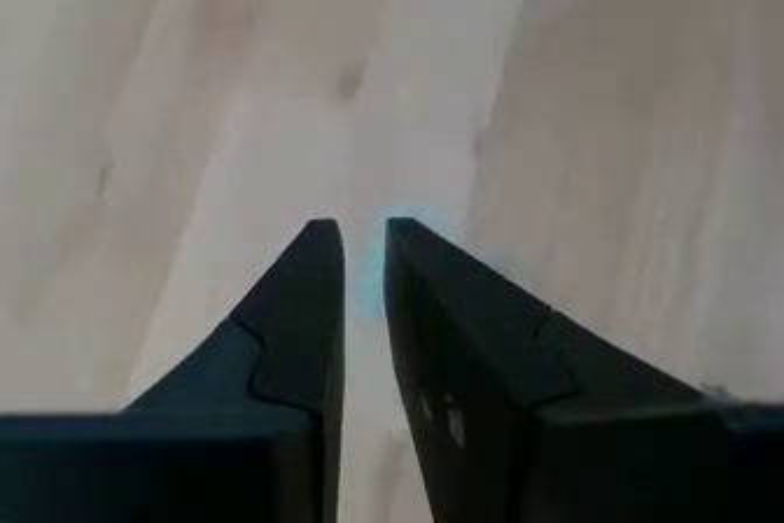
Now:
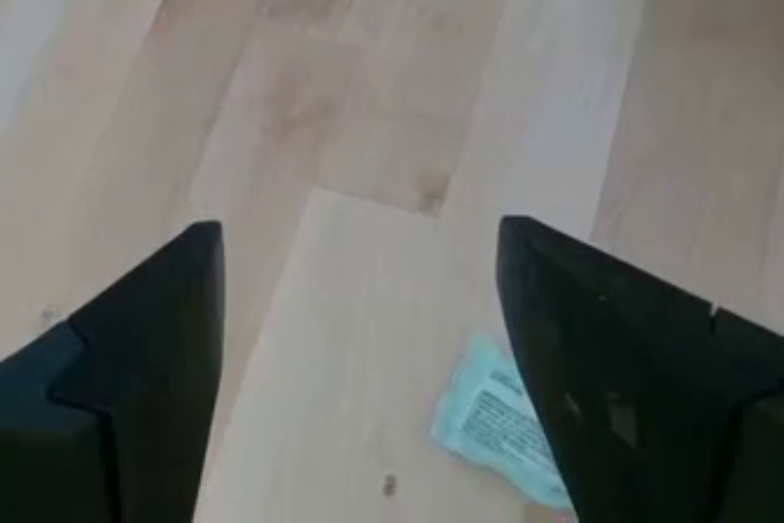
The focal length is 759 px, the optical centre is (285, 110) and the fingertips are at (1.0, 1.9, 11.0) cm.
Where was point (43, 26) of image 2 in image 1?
out of view
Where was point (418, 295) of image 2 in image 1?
[333, 175]
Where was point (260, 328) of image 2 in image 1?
[190, 211]
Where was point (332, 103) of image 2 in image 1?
[256, 6]
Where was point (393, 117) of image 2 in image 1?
[311, 14]
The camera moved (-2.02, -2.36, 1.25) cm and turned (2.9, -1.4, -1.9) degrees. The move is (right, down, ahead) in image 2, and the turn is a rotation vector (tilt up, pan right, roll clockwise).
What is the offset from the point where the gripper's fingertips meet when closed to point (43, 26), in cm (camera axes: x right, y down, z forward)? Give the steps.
In image 1: out of view, so can't triangulate
Depth by eye ≈ 33.8 cm
Right of the camera = (x - centre x) * depth / focal length = (43 - 285) * 33.8 / 759 = -10.8 cm
Down from the camera = (y - centre y) * depth / focal length = (26 - 110) * 33.8 / 759 = -3.7 cm
From the fingertips = (right, down, depth) - fingertips = (-10.8, -3.7, 33.8) - (1.0, 1.9, 11.0) = (-11.8, -5.6, 22.8) cm
Between the fingers? no
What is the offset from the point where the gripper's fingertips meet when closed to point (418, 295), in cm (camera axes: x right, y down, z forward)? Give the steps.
In image 1: (333, 175)
Lens distortion: small
Corrected for the turn = (333, 175) rotated by (-2.9, 1.4, 1.9) degrees = (349, 216)
Parallax in y = 216 - 295 = -79 px
Pixels from centre = 216 - 110 = 106 px
Depth = (focal length * move down - pixels from centre * move ahead) / parallax = (759 * (-2.36) - 106 * 1.25) / (-79) = (-1791.24 - 132.5) / (-79) = -1923.74 / (-79) = 24.4 cm
Right of the camera = (x - centre x) * depth / focal length = (418 - 285) * 24.4 / 759 = 4.3 cm
Down from the camera = (y - centre y) * depth / focal length = (295 - 110) * 24.4 / 759 = 5.9 cm
From the fingertips = (right, down, depth) - fingertips = (4.3, 5.9, 24.4) - (1.0, 1.9, 11.0) = (3.3, 4.0, 13.4) cm
Between the fingers? no
